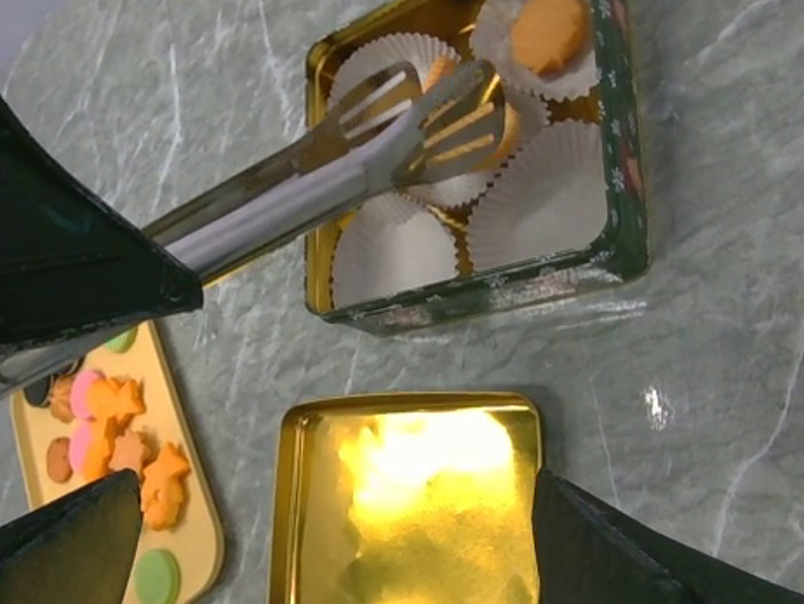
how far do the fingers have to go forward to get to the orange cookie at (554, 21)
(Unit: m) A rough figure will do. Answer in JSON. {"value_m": 0.28}
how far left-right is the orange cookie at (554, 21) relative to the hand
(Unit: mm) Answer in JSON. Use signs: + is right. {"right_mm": 101}
